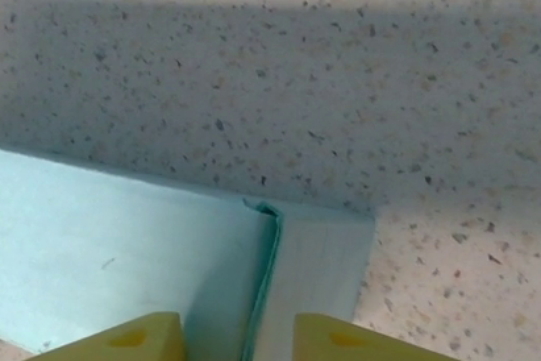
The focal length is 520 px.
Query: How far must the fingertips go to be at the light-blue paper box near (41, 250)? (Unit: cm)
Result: About 4.6 cm.
